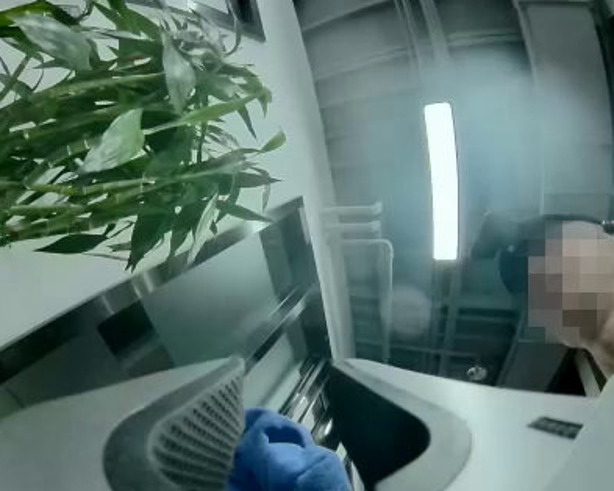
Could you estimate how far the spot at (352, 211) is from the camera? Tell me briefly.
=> Roughly 2.0 meters from the viewpoint.
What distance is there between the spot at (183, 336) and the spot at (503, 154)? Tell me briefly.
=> The distance is about 2.6 meters.
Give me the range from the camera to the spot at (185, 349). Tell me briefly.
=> 1.0 meters, roughly.
